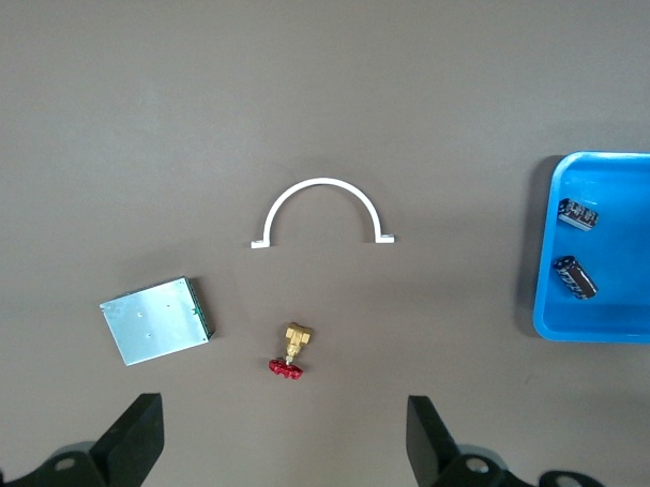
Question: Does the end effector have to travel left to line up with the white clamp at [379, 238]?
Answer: No

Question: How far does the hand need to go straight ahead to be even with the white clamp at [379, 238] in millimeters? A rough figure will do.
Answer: 414 millimeters

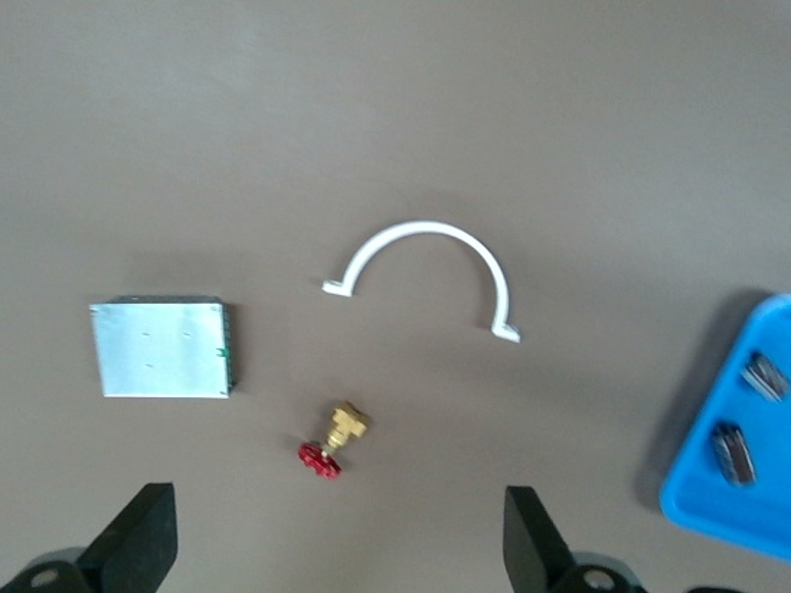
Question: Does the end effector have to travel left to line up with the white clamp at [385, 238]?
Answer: No

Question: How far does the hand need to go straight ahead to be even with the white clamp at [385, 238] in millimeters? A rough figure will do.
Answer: 386 millimeters

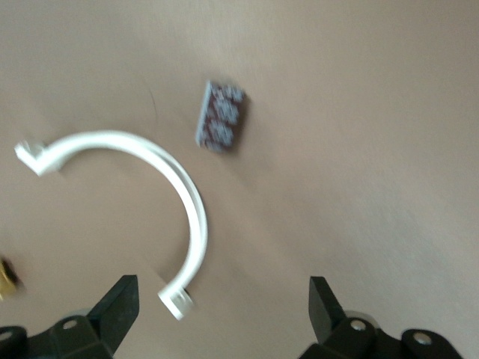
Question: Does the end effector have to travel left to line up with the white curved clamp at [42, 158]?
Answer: Yes

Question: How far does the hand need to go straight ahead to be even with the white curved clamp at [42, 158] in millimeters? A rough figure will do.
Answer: 80 millimeters

